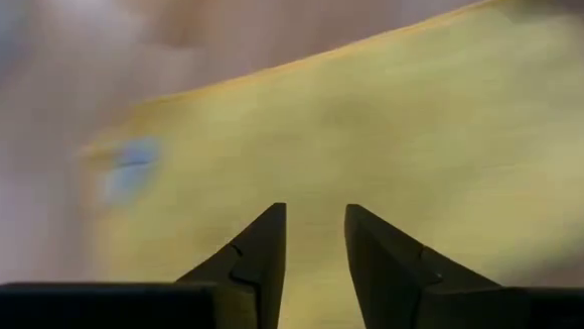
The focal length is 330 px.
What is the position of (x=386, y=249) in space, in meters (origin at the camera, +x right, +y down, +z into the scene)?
(0.021, 0.019, 0.073)

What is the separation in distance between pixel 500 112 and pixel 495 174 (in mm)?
37

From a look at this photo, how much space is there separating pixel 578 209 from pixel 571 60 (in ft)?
0.293

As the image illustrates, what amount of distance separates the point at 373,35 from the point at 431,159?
8.3 cm

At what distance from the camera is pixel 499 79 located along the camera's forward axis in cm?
18.5

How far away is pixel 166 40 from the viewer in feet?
0.663

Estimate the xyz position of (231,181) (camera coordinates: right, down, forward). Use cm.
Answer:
(-3.2, 0.9, 17.2)

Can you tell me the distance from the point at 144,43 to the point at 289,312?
0.582 feet

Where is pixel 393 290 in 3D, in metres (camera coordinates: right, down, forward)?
(0.022, 0.027, 0.070)

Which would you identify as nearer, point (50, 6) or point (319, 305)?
point (319, 305)

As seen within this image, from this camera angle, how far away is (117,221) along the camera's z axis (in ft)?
0.552

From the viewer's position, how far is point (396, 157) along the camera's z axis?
172 millimetres

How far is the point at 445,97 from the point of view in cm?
18.2

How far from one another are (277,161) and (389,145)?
0.198ft

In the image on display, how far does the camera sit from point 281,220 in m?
0.091

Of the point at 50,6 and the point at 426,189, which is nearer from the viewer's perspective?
the point at 426,189

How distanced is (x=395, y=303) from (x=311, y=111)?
12.8 cm

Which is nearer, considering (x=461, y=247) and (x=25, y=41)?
(x=461, y=247)

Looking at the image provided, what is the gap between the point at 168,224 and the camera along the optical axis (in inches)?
6.55

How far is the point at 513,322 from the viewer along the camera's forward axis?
0.039m

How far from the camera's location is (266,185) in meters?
0.170
